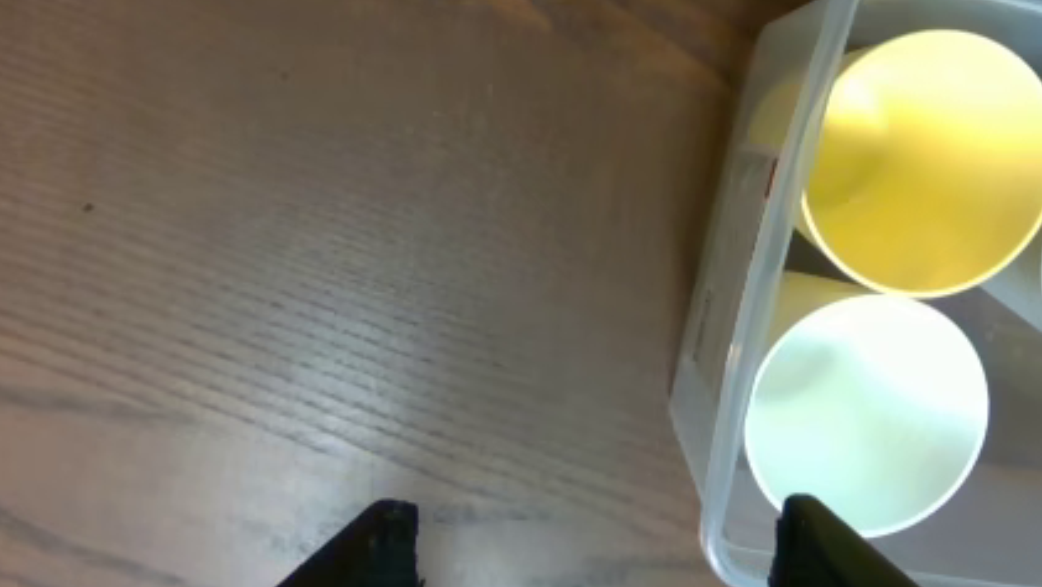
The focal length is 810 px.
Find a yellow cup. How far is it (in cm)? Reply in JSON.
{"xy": [936, 167], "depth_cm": 27.3}
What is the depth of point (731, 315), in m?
0.241
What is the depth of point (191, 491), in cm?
30.9
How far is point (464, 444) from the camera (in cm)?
31.8
